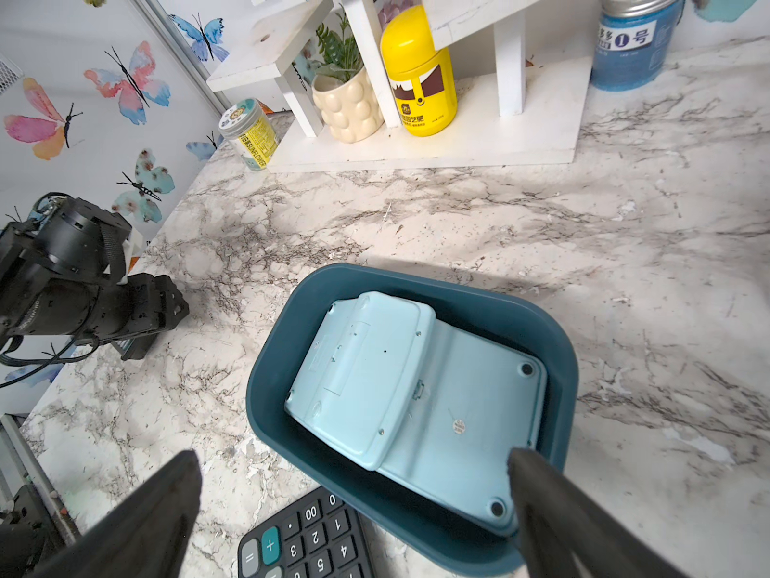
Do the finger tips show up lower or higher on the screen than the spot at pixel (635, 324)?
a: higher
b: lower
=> b
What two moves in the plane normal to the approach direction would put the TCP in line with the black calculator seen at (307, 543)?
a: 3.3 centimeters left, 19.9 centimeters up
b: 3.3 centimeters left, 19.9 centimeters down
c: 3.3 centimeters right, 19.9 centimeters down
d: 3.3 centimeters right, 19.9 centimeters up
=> b
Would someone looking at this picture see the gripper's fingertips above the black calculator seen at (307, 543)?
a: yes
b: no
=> a
